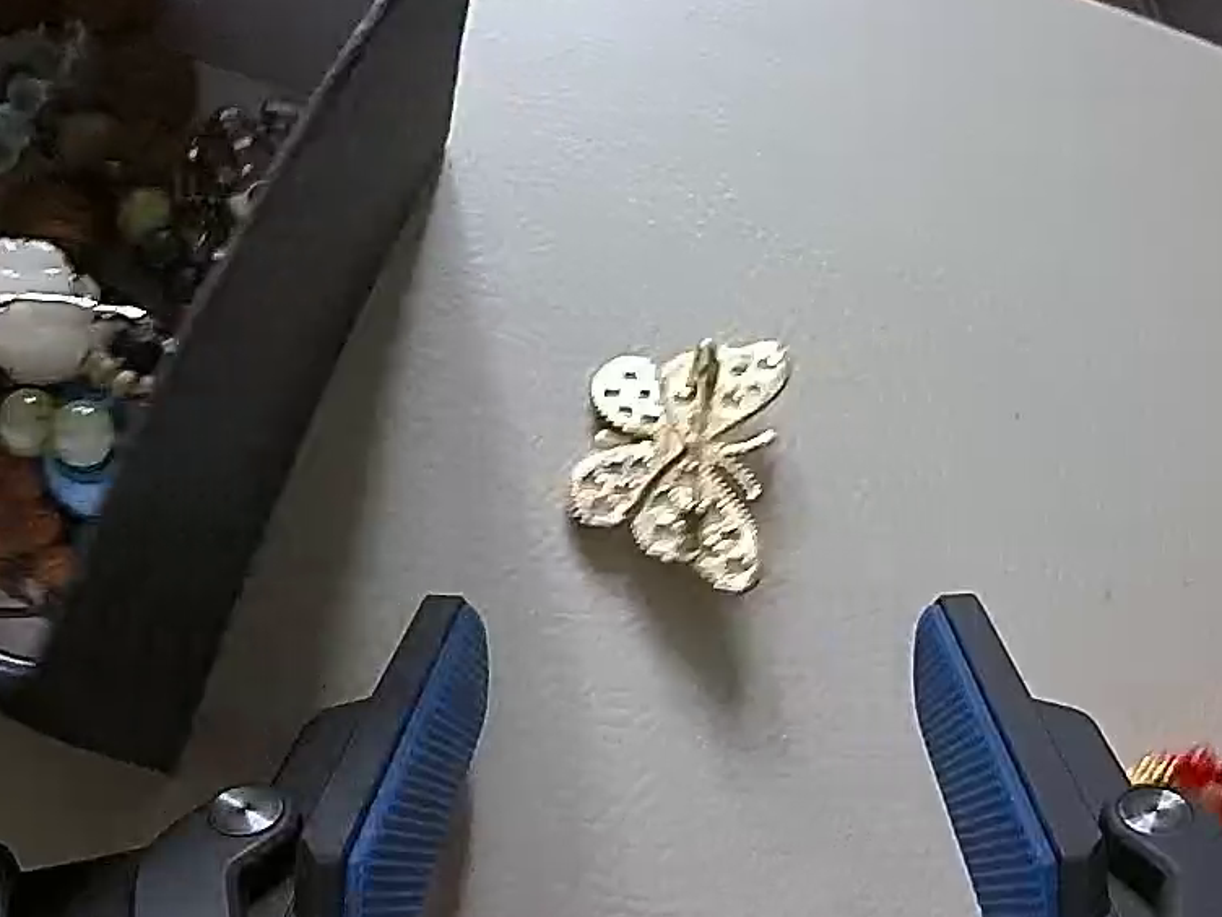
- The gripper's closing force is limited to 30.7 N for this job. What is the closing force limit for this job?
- The closing force limit is 30.7 N.
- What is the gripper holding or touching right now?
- The gripper is open and isn't holding anything.
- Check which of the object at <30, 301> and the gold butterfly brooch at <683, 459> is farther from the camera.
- The gold butterfly brooch is deeper.
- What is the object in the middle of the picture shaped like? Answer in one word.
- Butterfly
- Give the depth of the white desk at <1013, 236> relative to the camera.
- It's roughly 19.3 cm from the lens.
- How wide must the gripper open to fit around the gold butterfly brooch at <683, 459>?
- Around 2.5 cm across.
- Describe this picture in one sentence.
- An open gripper with blue pads is over a pale surface where a gold butterfly-shaped ornament lies beside a dark box of beads and trinkets.
